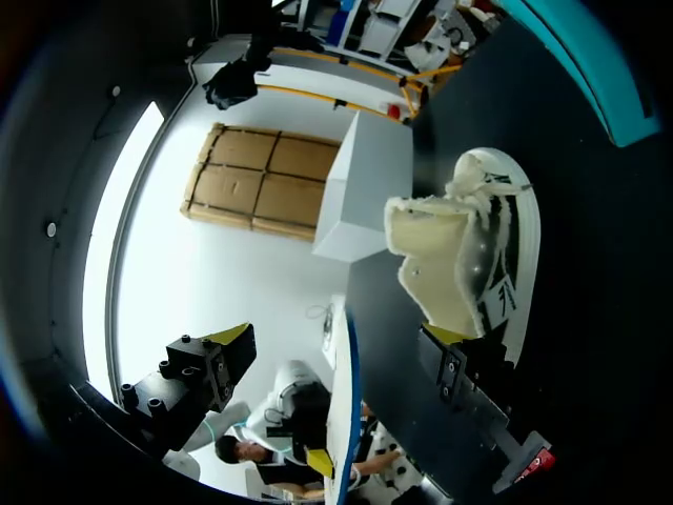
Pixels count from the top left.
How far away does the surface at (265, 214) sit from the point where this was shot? Around 144.8 centimeters
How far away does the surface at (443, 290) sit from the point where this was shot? Around 19.6 centimeters
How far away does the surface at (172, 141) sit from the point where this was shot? Around 148.9 centimeters
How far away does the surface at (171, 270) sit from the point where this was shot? Around 135.3 centimeters
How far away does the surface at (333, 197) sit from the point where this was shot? Around 77.9 centimeters
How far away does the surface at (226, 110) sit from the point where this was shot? Around 162.7 centimeters
